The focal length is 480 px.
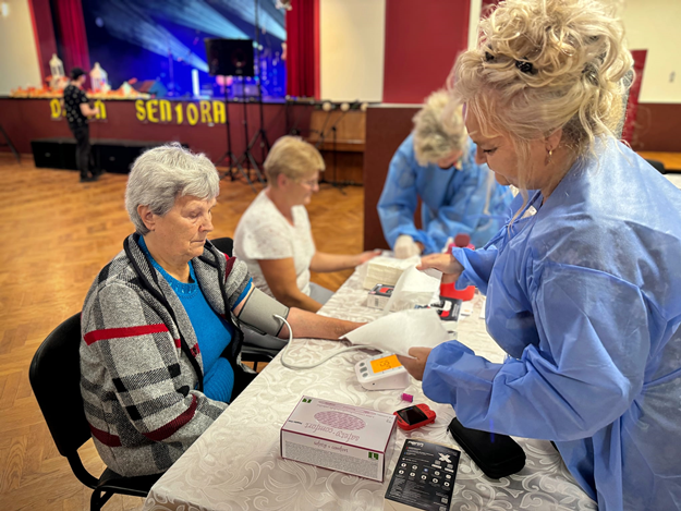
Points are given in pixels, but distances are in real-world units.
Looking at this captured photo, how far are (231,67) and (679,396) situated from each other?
22.2 ft

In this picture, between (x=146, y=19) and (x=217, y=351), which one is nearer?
(x=217, y=351)

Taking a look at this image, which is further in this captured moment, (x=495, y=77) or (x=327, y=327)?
(x=327, y=327)

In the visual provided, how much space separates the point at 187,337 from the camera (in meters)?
1.19

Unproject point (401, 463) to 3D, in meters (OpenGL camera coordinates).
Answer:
(0.11, -0.37, -0.84)

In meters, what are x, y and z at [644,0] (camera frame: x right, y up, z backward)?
(2.59, 2.17, -4.05)

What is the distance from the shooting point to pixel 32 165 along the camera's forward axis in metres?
8.85

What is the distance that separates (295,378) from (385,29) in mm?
6467

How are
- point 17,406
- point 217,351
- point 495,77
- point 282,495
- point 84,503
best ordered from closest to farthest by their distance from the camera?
point 495,77, point 282,495, point 217,351, point 84,503, point 17,406

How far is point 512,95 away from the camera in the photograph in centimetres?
67

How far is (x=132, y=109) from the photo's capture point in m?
8.62

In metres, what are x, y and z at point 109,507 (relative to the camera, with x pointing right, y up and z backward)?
(-0.82, -0.89, -1.68)

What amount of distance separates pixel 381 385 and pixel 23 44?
459 inches

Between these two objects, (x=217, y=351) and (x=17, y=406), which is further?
(x=17, y=406)

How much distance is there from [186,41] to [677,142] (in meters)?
8.03

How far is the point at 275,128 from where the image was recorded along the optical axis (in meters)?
7.79

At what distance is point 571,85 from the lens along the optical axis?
0.65 m

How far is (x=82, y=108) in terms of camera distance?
7.09 meters

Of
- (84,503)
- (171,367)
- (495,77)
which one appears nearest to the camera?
(495,77)

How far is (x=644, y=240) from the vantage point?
65cm

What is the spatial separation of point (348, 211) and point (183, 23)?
5688mm

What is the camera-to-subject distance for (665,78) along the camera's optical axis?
188 inches

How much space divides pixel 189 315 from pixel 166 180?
0.36 meters
